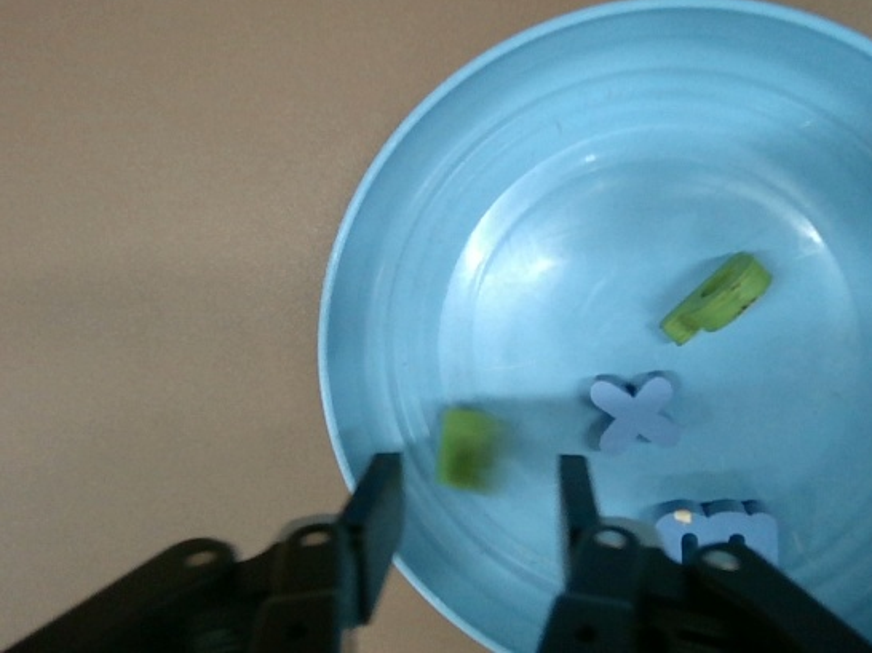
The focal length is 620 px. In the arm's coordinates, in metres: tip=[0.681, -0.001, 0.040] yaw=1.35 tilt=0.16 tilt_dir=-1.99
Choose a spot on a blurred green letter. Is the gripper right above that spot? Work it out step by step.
Blurred green letter: pixel (467, 449)
Going straight down, the gripper lands at: (501, 462)
Error right in the picture: about -0.010 m
Error up in the picture: about 0.006 m
Picture right, in the arm's axes = (cos(yaw), sin(yaw)) = (cos(1.35), sin(1.35)) = (0.219, 0.976)
Picture up, in the arm's axes = (-sin(yaw), cos(yaw)) = (-0.976, 0.219)
Move = error right * picture right + error up * picture up = -0.010 * (0.219, 0.976) + 0.006 * (-0.976, 0.219) = (-0.008, -0.008) m
New position = tip + move = (0.681, -0.001) + (-0.008, -0.008) = (0.673, -0.009) m
Length of the move = sqrt((-0.008)^2 + (-0.008)^2) = 0.011 m
Lined up (within 0.02 m)? 0.011 < 0.02, so yes
